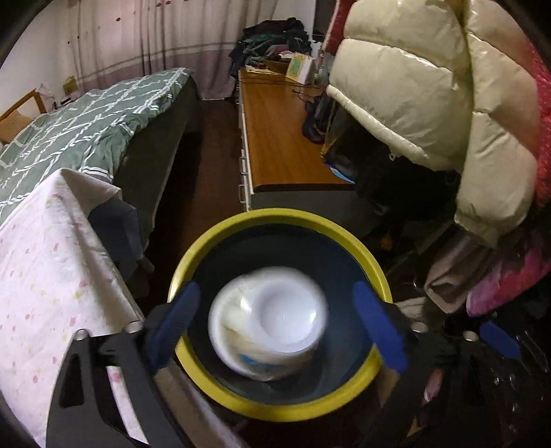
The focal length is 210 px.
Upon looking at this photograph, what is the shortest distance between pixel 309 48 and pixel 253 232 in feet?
6.21

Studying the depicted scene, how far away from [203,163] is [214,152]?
0.18 meters

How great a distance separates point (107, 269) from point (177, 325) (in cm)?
20.0

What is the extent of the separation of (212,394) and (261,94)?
1124mm

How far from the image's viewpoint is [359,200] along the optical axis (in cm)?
55.7

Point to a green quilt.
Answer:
[86,128]

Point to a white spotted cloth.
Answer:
(52, 276)

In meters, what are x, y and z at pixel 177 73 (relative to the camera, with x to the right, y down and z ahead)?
(-0.753, -1.201, 1.211)

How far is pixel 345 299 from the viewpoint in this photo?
0.26m

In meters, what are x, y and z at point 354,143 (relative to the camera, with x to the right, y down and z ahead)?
(0.195, -0.200, 0.454)

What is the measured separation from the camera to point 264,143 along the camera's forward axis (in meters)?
0.60

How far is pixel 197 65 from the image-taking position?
184.0cm

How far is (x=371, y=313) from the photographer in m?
0.09

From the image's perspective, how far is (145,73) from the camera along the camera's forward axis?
5.644ft

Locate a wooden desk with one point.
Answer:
[279,138]

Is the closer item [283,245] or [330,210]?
[283,245]

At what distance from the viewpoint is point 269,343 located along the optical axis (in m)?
0.12

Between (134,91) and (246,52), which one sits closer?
(134,91)

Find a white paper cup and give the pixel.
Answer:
(269,321)

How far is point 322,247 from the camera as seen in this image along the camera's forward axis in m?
0.28

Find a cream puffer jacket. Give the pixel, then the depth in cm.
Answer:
(430, 103), 14.9 cm
